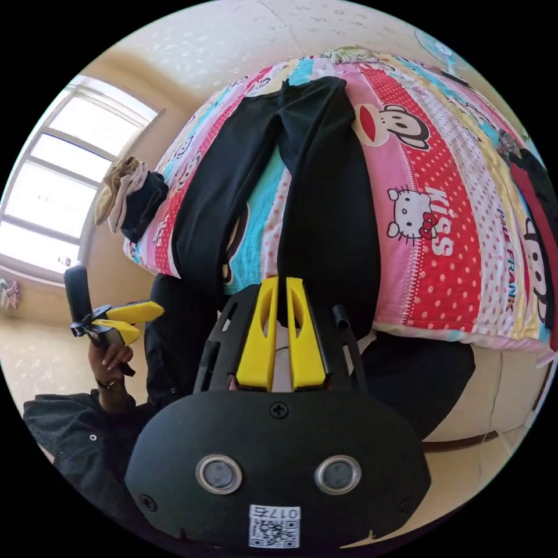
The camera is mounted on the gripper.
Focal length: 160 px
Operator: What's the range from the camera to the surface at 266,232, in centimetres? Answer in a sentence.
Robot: The estimated depth of the surface at 266,232 from the camera is 21.9 centimetres.
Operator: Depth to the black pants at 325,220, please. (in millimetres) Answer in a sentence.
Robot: From the lens, the black pants at 325,220 is about 168 millimetres away.
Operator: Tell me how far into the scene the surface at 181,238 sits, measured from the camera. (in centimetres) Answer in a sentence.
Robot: From where the picture was taken, the surface at 181,238 is about 30.2 centimetres away.
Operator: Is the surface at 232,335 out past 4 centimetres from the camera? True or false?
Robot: true
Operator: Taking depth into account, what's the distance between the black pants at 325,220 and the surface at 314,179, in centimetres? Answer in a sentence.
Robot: The vector from the black pants at 325,220 to the surface at 314,179 has a length of 5.8 centimetres.
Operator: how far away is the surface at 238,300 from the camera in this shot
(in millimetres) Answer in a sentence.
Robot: In camera coordinates, the surface at 238,300 has a depth of 98 millimetres.
